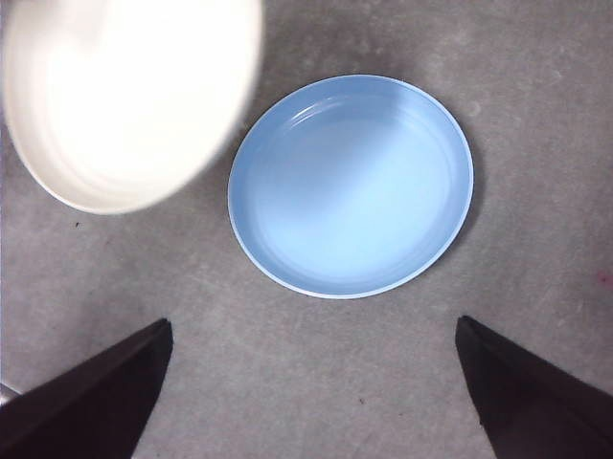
> Estimate how far from the lens the spot at (170,79) is. I need it in millimeters. Roughly is fine. Don't use digits.
two hundred eighty-eight millimetres
> What distance is the blue plate located at (351,186) from the camera at? I need it in millimeters. Roughly is fine. Don't use digits.
three hundred seventy-one millimetres
> Which is closer: the white plate located at (124,96), the spot at (40,413)?
the spot at (40,413)
> does the spot at (370,265) sit closer to the lens than the spot at (348,60) does
Yes or no?
yes
